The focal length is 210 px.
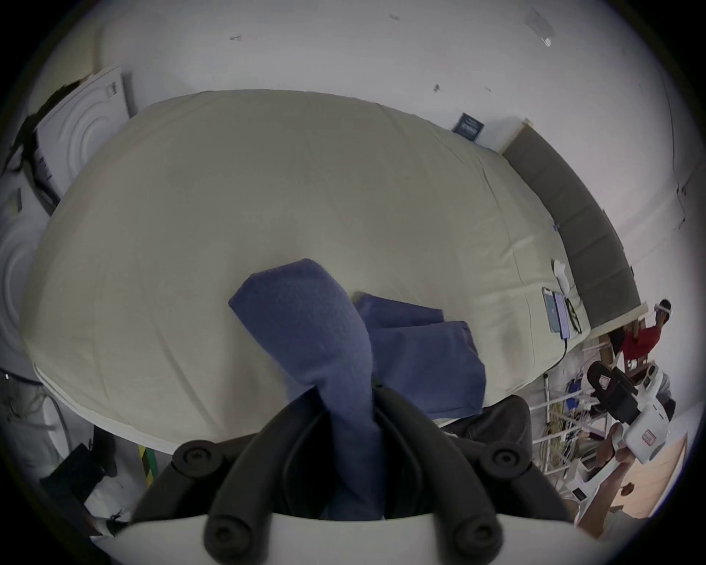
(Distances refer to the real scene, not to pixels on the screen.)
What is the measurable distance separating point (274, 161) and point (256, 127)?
0.18 metres

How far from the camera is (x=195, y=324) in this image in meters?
0.21

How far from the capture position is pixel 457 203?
1.551 feet

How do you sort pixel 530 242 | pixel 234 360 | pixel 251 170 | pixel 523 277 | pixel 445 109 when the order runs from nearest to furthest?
pixel 234 360, pixel 251 170, pixel 523 277, pixel 530 242, pixel 445 109

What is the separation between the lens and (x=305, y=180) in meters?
0.36

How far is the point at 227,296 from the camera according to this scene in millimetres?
240

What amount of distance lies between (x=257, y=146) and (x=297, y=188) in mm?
174

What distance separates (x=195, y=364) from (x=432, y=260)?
0.40 metres

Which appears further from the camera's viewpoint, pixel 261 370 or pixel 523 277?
pixel 523 277

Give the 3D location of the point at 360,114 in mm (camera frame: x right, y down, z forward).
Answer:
(27, -595, 581)

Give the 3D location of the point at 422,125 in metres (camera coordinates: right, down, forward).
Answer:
(0.295, -0.671, 0.695)

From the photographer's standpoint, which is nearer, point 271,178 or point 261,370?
point 261,370

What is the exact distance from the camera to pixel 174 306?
0.21 metres

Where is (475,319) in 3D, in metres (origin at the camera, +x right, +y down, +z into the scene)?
(0.226, 0.067, 0.342)

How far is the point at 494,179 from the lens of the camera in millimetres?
649

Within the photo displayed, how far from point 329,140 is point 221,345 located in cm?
49.6

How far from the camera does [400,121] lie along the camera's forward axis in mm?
647

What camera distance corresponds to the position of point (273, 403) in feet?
0.67

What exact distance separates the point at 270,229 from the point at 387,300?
204 mm

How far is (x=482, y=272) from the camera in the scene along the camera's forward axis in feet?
1.31

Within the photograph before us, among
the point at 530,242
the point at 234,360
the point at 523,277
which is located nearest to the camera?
the point at 234,360

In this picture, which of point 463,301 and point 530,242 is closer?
point 463,301

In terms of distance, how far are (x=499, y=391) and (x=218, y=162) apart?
71.3 centimetres
